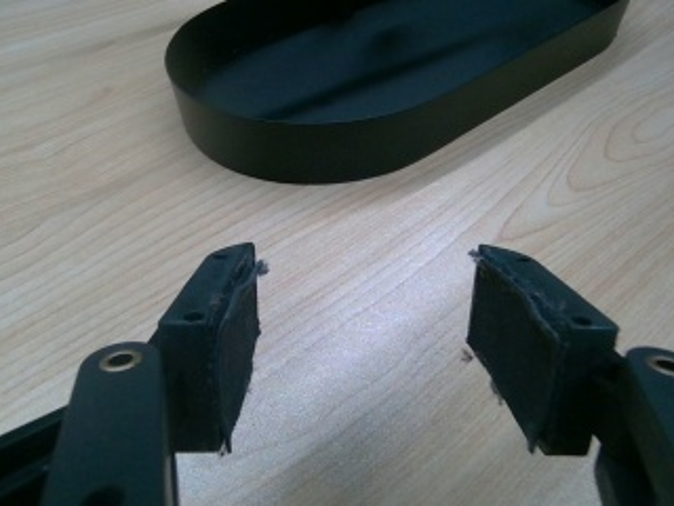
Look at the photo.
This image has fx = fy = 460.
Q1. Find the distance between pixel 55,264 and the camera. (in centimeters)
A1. 17.4 cm, roughly.

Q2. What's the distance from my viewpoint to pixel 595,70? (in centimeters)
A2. It's roughly 25.8 cm from the lens.

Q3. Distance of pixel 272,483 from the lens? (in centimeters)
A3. Roughly 12.1 cm from the viewpoint.

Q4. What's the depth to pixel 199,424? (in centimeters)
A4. I'd estimate 7.6 cm.

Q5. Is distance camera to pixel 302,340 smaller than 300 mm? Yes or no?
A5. Yes

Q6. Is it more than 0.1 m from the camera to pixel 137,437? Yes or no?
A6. No

